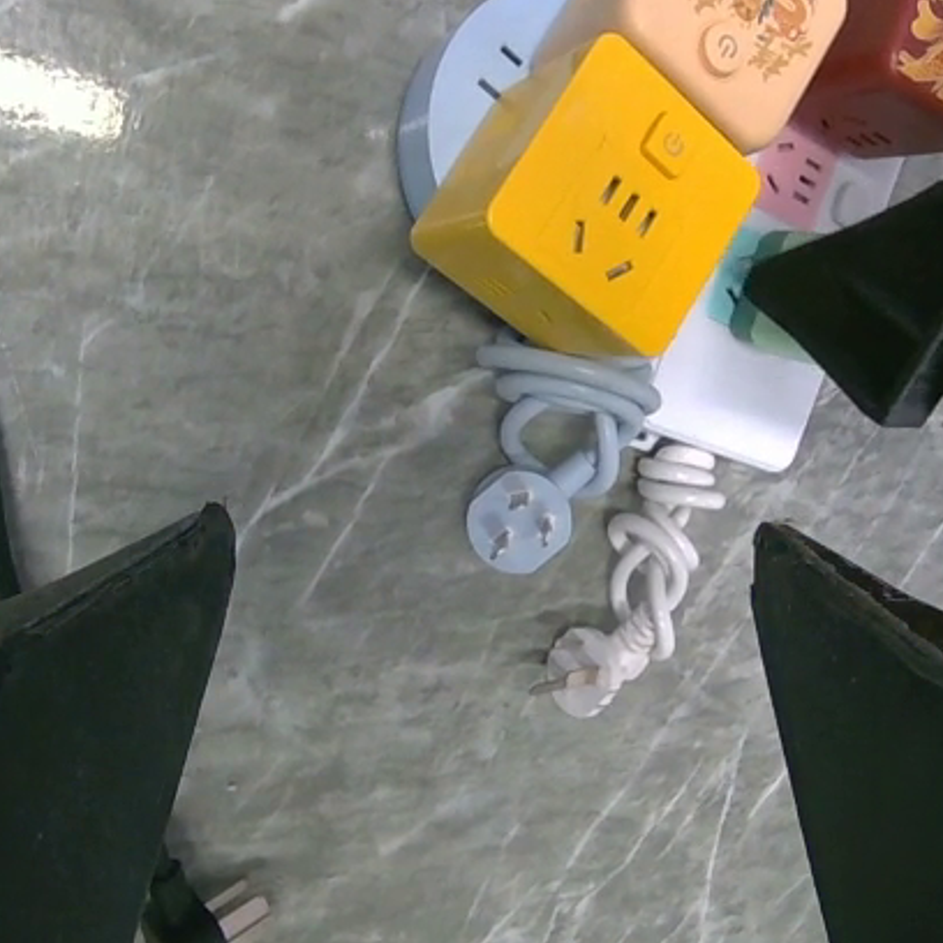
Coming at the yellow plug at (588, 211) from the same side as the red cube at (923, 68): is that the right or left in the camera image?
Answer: right
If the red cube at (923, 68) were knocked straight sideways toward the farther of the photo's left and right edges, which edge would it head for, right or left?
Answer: left
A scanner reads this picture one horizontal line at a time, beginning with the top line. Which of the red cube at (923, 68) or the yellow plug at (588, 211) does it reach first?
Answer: the red cube
